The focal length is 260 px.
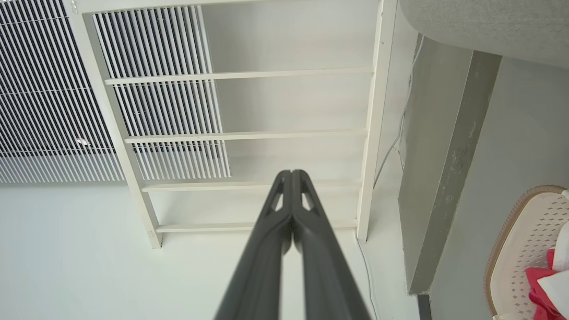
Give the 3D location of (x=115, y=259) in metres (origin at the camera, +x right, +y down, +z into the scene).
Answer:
(-0.710, 0.416, 1.054)

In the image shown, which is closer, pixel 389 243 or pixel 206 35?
pixel 206 35

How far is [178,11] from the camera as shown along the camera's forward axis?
2.360 ft

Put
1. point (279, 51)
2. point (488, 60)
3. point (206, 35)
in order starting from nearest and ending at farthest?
1. point (488, 60)
2. point (206, 35)
3. point (279, 51)

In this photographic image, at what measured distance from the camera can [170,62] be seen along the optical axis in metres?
0.777

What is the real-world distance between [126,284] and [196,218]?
0.380 meters

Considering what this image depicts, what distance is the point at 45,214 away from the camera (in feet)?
3.697

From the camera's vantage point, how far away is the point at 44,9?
0.770 meters

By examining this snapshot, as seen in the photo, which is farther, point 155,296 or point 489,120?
point 155,296

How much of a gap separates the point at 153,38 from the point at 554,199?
0.971 meters

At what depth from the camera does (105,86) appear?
759 millimetres

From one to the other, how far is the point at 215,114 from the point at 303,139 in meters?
0.386

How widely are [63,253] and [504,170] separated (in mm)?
1591

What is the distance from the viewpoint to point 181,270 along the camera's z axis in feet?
3.386

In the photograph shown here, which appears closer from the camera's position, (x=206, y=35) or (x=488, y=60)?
(x=488, y=60)

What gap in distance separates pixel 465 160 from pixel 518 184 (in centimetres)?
15.9

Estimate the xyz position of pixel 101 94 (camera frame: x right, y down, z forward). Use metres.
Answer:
(-0.565, -0.203, 0.768)

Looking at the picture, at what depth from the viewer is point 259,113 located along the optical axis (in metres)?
1.054

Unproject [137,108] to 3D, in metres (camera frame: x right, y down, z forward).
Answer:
(-0.492, -0.173, 0.842)

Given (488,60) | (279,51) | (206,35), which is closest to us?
(488,60)

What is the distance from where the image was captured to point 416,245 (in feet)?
2.925

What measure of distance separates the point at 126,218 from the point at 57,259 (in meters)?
0.333

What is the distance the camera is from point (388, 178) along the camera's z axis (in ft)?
3.608
